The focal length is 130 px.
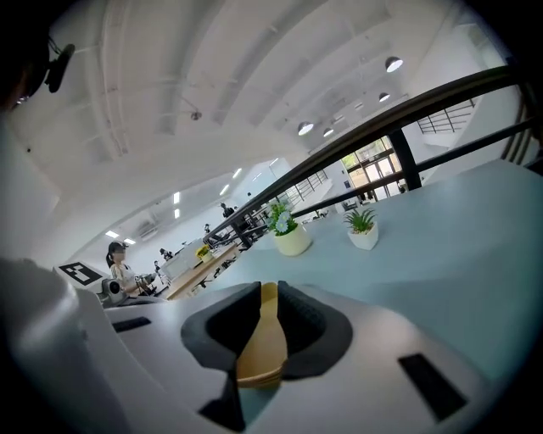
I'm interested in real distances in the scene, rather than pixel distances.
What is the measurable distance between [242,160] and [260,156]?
764 millimetres

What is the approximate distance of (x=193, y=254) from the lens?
1337mm

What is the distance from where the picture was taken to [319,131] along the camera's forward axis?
16.231 feet

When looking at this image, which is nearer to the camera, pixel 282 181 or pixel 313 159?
pixel 313 159

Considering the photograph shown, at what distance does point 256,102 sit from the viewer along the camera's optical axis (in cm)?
285.9

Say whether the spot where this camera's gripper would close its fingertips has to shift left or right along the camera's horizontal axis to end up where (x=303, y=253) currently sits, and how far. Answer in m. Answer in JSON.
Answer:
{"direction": "right", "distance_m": 0.109}

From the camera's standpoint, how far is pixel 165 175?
220.0cm

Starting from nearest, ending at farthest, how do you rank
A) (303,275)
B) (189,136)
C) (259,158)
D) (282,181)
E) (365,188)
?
(303,275) < (365,188) < (282,181) < (189,136) < (259,158)

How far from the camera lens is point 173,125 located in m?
2.076

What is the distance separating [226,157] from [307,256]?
145.07 inches

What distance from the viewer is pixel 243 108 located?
9.497 ft

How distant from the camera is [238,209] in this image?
1.118 m

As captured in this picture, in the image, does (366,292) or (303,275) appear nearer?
(366,292)

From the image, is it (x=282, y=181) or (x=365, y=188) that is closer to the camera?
(x=365, y=188)

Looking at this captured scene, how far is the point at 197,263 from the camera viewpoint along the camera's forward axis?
4.368 feet

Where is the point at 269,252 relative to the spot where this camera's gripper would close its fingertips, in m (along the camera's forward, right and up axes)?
(0.451, 0.002, -0.093)

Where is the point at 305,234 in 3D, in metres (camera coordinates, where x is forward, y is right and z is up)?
(0.403, 0.111, -0.048)

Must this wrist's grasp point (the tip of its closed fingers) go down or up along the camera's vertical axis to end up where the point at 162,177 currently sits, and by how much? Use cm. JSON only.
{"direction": "up", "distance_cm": 93.8}

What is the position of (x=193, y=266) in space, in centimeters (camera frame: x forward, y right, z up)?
(130.4, -88.4, -54.6)

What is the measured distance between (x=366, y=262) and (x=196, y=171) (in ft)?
11.023

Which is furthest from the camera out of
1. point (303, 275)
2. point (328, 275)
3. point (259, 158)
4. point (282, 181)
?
point (259, 158)

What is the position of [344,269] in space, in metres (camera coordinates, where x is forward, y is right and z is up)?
(0.233, 0.154, -0.103)

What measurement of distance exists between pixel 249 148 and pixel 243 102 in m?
1.379

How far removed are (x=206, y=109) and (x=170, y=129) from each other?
96.0 cm

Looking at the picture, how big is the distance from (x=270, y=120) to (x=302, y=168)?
453.8 cm

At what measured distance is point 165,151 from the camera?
223.5cm

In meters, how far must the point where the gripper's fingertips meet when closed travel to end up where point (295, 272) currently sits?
0.243
